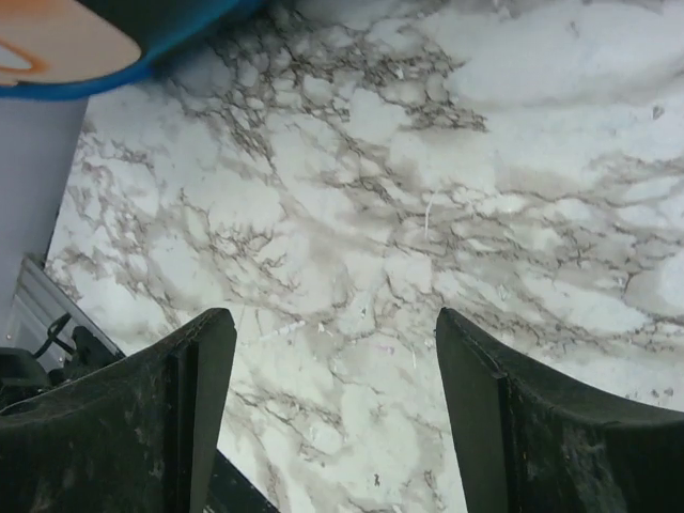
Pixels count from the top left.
Question: Calculate the distance from the spot at pixel (58, 242) to the spot at pixel (293, 346). [cm]
Answer: 45.3

Question: With the spot at pixel (414, 398) as zero, what's the depth of the spot at pixel (58, 242)? [cm]
Answer: 31.4

Question: Depth reading at the spot at pixel (226, 442)? [cm]
Answer: 46.8

Question: What's the camera-distance offset of the spot at pixel (206, 159) beyond the spot at pixel (655, 282)? [cm]
Answer: 22.8

